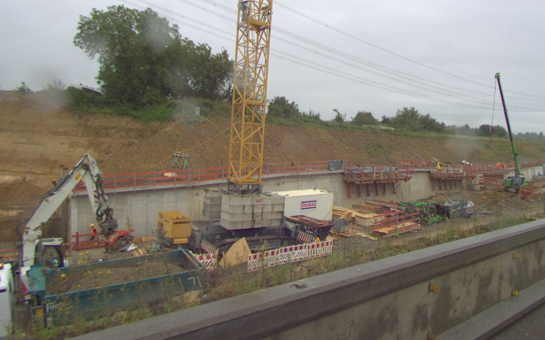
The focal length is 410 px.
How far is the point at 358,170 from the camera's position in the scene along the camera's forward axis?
47153 millimetres

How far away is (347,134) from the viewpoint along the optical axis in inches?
2514

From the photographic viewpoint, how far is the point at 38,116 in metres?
51.0

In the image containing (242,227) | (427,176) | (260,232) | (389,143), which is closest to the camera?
(242,227)

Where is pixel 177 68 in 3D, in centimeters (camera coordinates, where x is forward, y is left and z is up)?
(6387, 1470, 1523)

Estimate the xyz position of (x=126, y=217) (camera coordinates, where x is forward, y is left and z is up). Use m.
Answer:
(33.24, 11.62, -3.61)

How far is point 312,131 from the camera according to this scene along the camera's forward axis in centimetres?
5914

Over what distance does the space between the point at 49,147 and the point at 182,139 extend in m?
15.9

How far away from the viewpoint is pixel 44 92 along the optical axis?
5307cm

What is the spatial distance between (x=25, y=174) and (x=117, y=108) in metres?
13.4

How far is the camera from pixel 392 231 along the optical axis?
32.2 m

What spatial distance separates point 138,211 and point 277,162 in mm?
14676

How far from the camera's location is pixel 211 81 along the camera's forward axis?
6421 centimetres

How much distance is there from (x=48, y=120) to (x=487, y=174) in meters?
71.5

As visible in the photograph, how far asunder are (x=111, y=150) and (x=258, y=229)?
88.0 feet

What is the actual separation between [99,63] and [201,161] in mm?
22296

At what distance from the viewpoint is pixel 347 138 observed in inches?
2460

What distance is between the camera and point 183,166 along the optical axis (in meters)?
40.3

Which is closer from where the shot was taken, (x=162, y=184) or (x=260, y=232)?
(x=260, y=232)

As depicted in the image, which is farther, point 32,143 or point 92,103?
point 92,103

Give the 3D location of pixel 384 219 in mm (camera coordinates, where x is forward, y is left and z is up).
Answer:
(33772, -9244, -3962)

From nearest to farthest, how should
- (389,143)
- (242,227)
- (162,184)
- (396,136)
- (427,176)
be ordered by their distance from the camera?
(242,227) < (162,184) < (427,176) < (389,143) < (396,136)

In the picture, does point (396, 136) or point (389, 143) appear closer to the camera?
point (389, 143)
